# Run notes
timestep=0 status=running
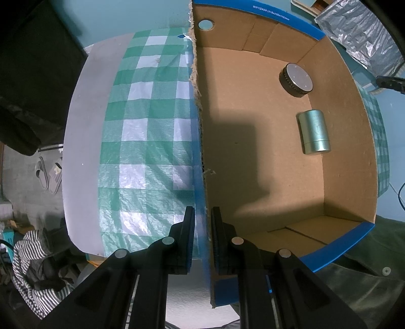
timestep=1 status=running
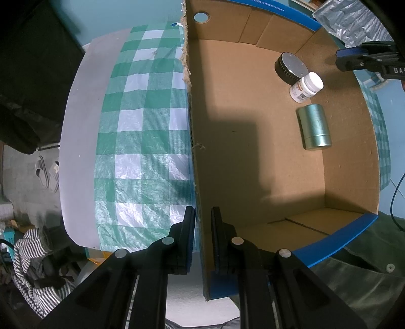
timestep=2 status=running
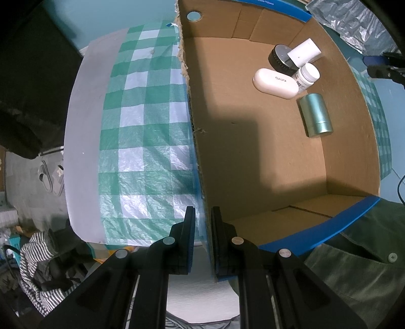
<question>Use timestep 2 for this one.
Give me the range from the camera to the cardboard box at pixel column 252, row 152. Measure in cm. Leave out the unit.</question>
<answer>19.2</answer>
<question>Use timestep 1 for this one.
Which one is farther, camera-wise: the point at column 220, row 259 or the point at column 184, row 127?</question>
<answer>point at column 184, row 127</answer>
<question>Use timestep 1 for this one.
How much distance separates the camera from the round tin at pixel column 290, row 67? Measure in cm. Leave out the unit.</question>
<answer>17.4</answer>
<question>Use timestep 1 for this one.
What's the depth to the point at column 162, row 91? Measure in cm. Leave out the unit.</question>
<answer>18.3</answer>
